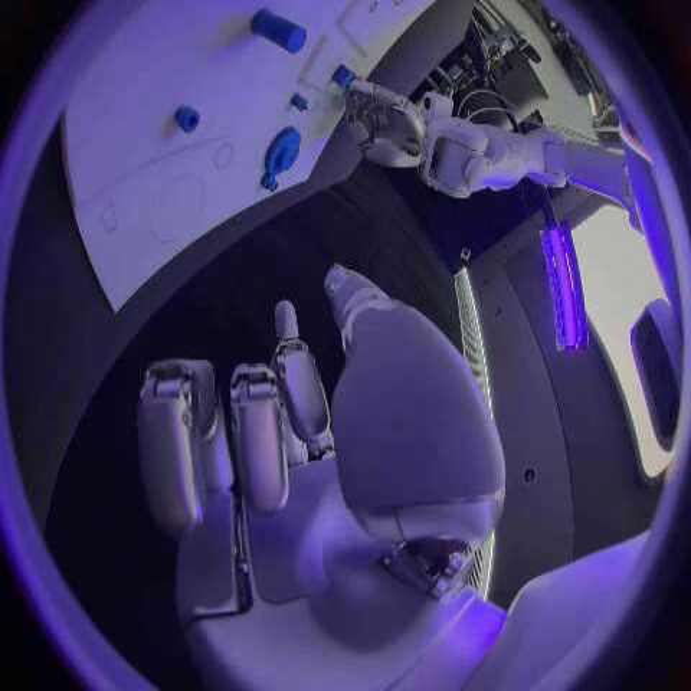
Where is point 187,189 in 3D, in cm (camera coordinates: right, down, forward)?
(-14.3, -11.7, 12.7)

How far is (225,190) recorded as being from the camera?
178mm

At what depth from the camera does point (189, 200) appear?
0.138 meters

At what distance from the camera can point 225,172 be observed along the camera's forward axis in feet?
0.512

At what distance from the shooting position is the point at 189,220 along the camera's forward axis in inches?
6.16

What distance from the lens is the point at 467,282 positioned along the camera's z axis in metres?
2.620

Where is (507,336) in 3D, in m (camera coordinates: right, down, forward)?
(1.829, -0.074, 1.659)

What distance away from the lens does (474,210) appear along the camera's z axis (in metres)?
2.254

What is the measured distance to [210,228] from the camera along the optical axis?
0.664 feet

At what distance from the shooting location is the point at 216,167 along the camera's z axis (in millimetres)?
141

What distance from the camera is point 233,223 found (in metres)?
0.276

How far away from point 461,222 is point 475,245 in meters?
0.405

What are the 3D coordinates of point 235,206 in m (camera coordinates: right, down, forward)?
(-0.143, -0.152, 0.218)

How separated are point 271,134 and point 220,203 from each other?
0.090 m

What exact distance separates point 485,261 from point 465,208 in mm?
720

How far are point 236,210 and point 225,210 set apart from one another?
27 mm

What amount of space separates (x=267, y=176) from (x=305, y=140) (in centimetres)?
8.6
